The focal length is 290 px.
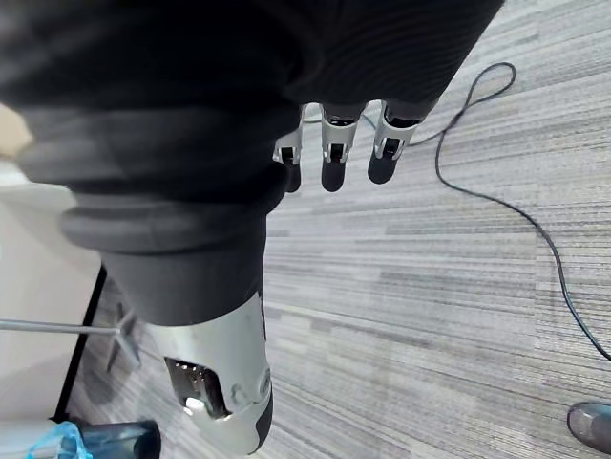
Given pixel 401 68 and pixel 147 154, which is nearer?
pixel 147 154

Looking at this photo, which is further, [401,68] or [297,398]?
[297,398]

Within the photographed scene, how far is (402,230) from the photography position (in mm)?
673

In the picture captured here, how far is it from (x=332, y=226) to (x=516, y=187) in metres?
0.41

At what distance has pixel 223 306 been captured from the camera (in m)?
0.05

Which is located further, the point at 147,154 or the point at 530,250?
the point at 530,250

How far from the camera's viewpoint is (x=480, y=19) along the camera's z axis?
0.06m

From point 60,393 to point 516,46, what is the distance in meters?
2.38

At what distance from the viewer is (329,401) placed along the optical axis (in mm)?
657

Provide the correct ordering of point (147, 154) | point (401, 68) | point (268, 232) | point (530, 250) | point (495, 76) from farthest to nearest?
point (268, 232) > point (495, 76) > point (530, 250) > point (401, 68) > point (147, 154)

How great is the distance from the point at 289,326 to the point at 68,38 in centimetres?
81.1

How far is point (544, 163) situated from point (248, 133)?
69.0cm

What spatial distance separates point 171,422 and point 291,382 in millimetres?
575

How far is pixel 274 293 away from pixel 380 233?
36.6 centimetres

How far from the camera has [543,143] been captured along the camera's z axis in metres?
0.55

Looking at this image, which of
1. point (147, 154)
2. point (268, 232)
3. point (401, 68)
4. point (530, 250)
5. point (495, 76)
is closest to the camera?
point (147, 154)

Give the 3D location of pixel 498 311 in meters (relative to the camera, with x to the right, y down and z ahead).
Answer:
(0.357, 0.129, 0.515)

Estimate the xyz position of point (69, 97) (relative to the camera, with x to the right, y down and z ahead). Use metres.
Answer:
(-0.031, -0.019, 0.039)

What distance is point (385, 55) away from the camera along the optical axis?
2.39 inches

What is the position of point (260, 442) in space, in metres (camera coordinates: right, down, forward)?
(-0.010, 0.051, 0.073)

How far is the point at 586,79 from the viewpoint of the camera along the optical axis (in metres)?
0.53

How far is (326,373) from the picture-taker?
2.245 ft

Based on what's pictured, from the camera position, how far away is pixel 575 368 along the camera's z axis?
0.43 m
